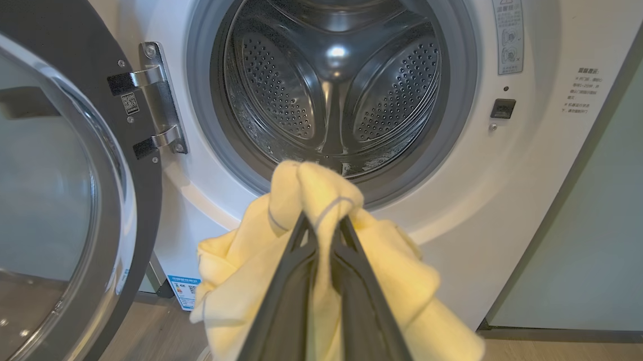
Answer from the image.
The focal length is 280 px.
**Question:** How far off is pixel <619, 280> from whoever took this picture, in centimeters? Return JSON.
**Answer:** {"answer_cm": 40.6}

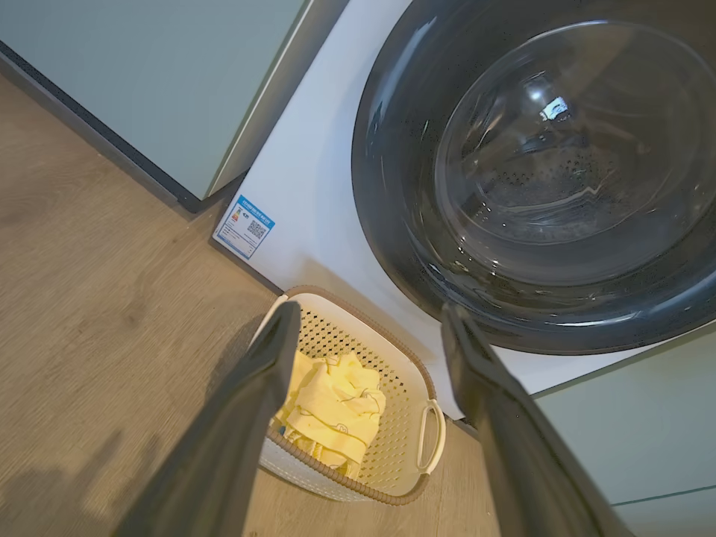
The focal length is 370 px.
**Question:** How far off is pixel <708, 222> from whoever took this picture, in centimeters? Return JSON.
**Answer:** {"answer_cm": 36.7}

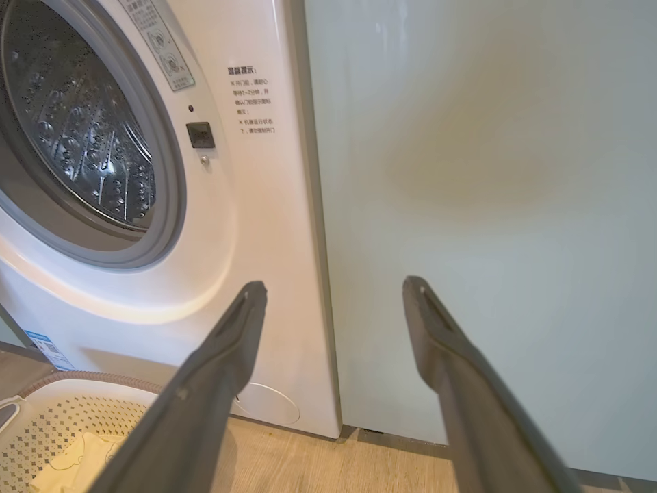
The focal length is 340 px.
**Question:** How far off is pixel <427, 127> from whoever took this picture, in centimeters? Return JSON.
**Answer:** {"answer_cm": 22.6}

